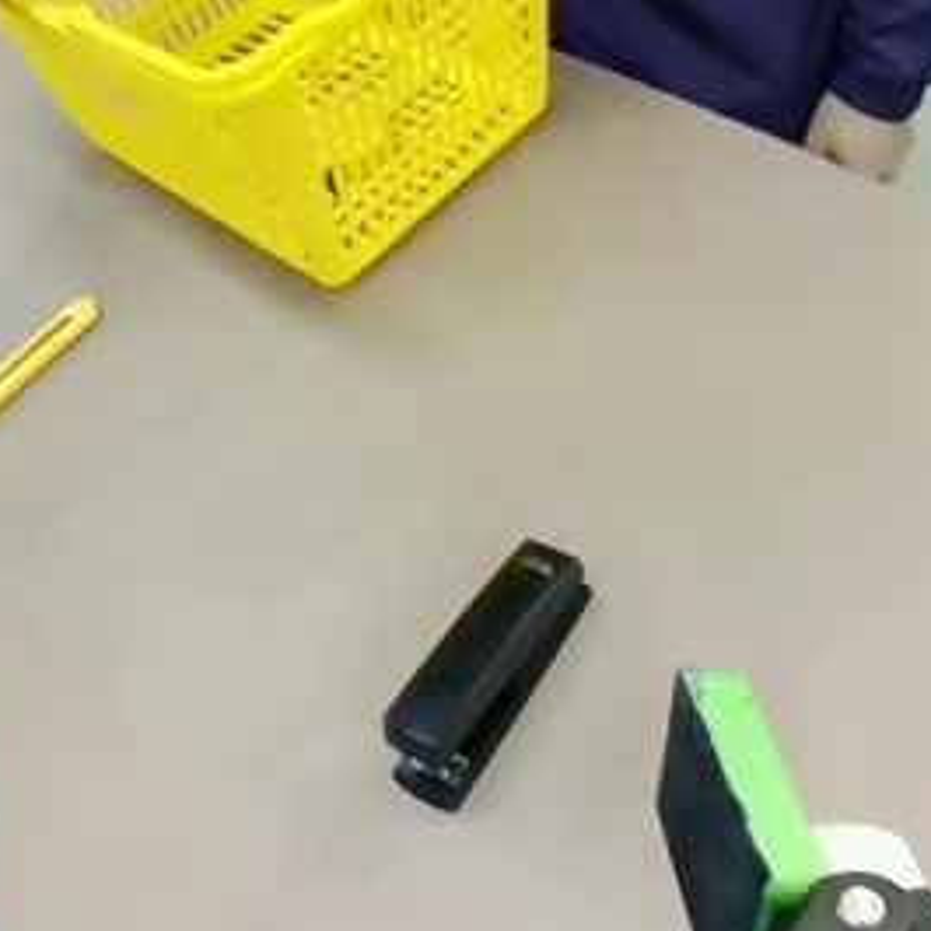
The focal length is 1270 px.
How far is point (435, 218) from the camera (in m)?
0.742
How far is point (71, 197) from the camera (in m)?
0.868
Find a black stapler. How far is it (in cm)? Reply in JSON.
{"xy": [449, 722], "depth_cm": 48.7}
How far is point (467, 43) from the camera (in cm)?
67.0
